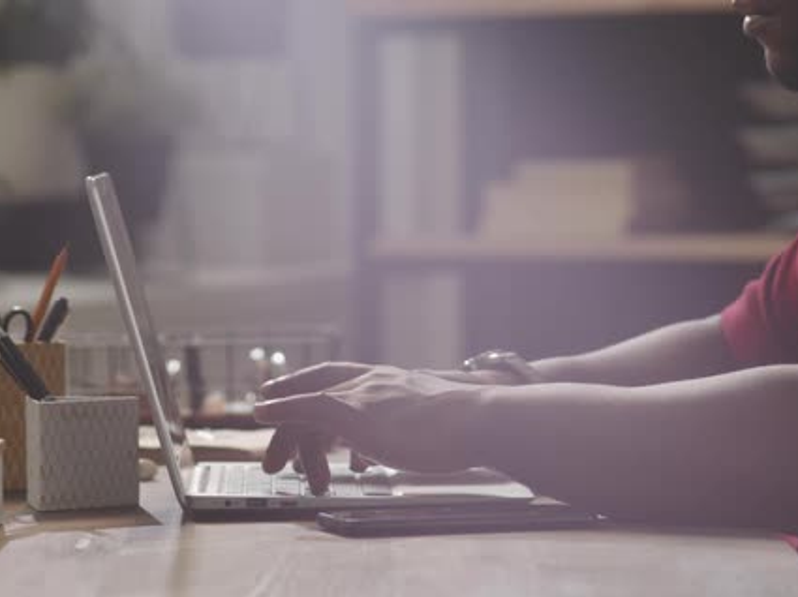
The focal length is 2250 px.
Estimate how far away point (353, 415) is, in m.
1.399
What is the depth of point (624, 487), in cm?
134.9
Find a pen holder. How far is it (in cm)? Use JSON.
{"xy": [6, 400], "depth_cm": 150.3}
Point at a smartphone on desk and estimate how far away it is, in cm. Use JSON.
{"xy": [453, 520], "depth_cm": 135.2}
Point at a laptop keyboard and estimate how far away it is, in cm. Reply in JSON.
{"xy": [286, 483], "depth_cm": 146.7}
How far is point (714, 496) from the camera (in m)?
1.344
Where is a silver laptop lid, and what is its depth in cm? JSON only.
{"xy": [139, 327], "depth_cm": 144.9}
